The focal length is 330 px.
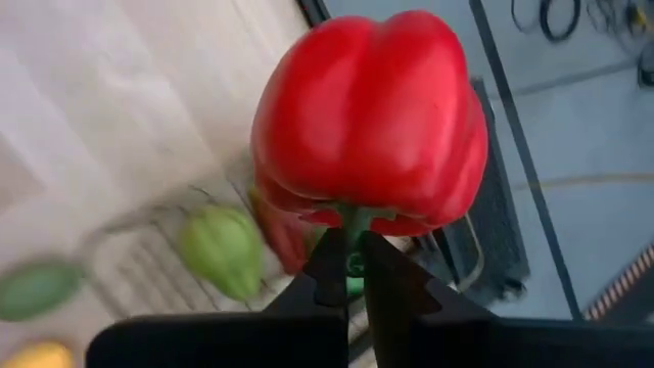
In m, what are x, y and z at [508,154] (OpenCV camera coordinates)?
(0.913, -0.155, 1.672)

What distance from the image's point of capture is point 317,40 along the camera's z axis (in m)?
0.107

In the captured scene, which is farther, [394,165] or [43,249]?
[43,249]

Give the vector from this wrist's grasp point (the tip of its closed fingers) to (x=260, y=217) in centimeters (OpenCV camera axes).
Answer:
(-8.5, 1.6, 24.8)

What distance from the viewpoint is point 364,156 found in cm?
9.5

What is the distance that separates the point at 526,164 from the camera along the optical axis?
1.737m

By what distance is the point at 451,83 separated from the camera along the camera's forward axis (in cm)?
9.8

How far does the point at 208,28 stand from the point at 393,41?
0.951ft

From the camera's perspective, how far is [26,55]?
0.280 meters

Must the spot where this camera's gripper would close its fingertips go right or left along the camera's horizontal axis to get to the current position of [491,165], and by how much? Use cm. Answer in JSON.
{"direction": "right", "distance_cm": 41.0}

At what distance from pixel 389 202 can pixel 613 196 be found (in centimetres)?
263.5

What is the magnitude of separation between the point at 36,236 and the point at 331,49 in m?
0.344

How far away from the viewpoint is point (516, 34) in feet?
5.242

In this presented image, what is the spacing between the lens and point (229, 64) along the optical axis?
34.1 cm

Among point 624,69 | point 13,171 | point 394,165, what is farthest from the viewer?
point 624,69

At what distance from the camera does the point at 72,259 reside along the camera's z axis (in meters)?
0.311

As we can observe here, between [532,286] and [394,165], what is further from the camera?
[532,286]

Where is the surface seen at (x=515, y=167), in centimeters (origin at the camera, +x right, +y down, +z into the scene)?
(96.6, -9.4, 170.2)

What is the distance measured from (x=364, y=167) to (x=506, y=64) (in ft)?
5.965

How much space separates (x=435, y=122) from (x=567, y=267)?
2.401 metres

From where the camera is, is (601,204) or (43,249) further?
(601,204)

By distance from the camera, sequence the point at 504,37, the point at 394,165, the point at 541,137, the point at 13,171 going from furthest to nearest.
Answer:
the point at 541,137
the point at 504,37
the point at 13,171
the point at 394,165

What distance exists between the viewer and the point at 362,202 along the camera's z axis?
103 millimetres

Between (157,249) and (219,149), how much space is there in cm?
12.1

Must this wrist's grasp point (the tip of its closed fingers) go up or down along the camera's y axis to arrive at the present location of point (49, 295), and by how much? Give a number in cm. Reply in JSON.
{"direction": "down", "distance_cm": 7.4}

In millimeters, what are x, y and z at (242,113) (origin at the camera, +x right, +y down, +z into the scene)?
(-92, -76, 352)

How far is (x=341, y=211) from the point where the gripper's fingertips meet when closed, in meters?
0.012
